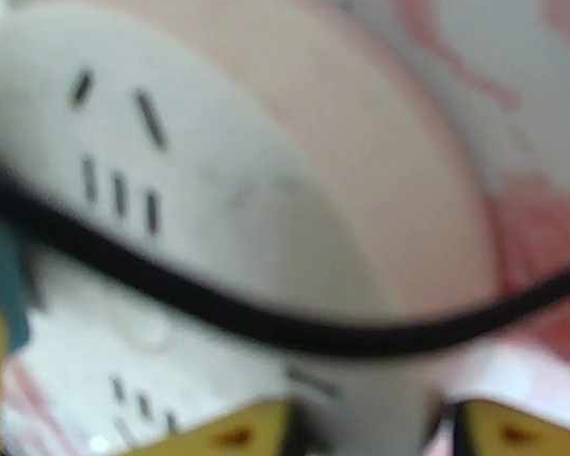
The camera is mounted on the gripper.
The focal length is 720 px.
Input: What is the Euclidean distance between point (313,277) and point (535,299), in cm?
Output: 3.1cm.
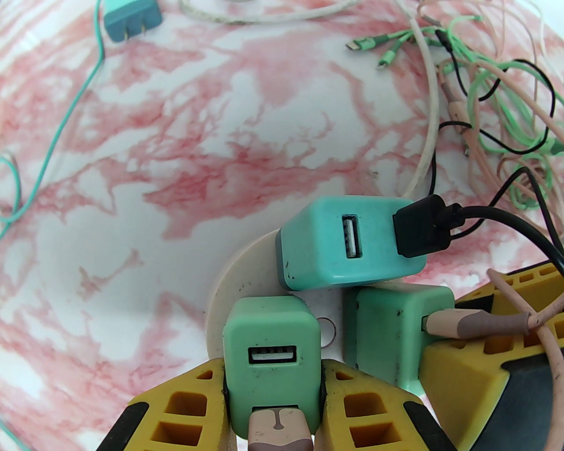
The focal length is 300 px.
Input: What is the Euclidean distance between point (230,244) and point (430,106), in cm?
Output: 16.6cm.
